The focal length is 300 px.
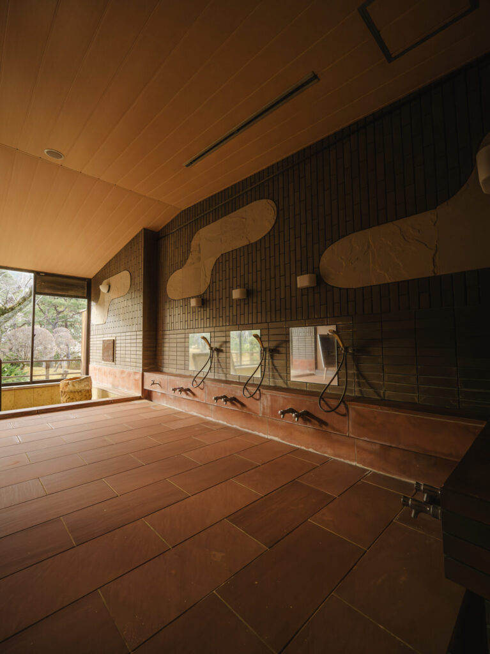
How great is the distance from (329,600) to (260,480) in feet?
3.05

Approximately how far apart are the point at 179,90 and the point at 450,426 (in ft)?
10.3

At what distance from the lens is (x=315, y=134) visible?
2.80 meters

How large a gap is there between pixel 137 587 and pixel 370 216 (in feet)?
8.95

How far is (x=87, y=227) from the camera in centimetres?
483

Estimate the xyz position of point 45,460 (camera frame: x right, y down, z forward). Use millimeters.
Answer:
(-1542, 1027, 2303)

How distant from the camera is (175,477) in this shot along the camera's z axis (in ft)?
6.64

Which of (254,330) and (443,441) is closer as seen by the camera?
(443,441)

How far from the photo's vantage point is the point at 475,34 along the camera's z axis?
72.8 inches

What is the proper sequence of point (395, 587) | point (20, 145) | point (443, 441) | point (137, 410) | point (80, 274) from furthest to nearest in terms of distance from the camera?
point (80, 274), point (137, 410), point (20, 145), point (443, 441), point (395, 587)

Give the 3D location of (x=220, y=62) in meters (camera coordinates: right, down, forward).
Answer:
(-0.18, -1.93, 2.18)

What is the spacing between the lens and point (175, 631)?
954 mm

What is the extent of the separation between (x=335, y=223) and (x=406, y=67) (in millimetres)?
1116

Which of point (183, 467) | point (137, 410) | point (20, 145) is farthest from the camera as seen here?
point (137, 410)

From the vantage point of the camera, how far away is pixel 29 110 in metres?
2.64

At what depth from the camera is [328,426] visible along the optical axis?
2.38 m

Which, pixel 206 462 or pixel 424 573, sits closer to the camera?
pixel 424 573

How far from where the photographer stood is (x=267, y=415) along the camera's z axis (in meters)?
2.87

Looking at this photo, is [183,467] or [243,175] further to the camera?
[243,175]

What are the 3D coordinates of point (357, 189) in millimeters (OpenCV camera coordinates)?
(959, -1174, 2545)

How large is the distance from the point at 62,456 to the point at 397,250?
3067 millimetres

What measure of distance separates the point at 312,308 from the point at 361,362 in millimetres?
660

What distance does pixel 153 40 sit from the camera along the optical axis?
6.70 feet
